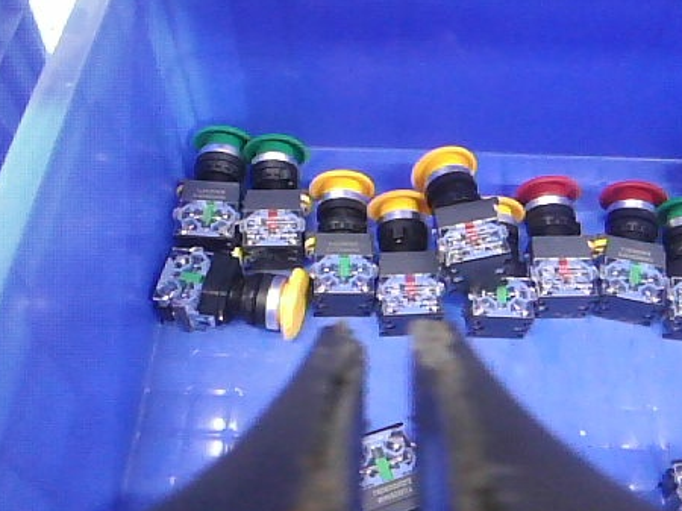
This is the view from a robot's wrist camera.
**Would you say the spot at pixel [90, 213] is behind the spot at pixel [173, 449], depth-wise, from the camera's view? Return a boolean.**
false

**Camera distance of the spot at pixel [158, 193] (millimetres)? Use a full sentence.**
The estimated depth of the spot at pixel [158, 193] from the camera is 402 mm.

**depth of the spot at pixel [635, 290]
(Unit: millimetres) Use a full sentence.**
The spot at pixel [635, 290] appears at a camera distance of 396 mm.

